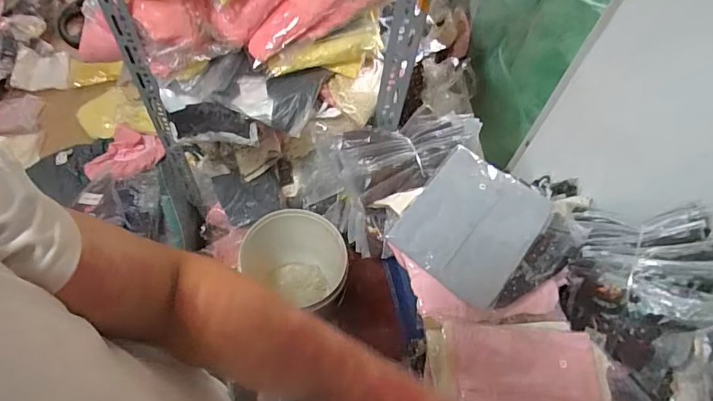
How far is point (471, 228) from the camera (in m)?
0.798
